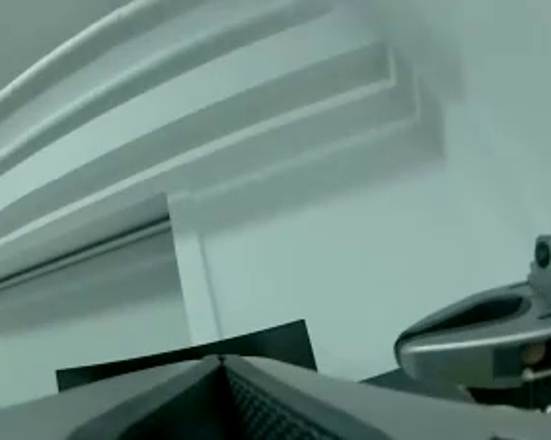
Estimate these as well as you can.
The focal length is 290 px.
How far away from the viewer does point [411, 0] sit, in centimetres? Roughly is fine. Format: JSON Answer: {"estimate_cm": 83}
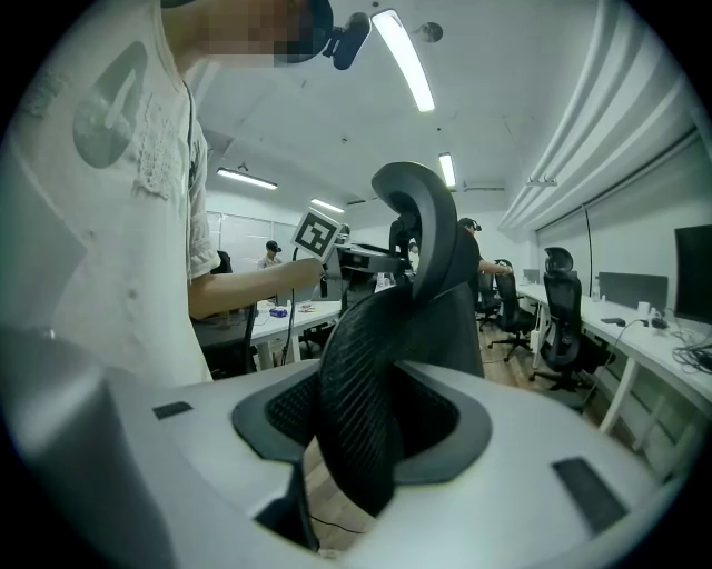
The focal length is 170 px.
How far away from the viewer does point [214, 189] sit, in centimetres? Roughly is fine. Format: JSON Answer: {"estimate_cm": 234}
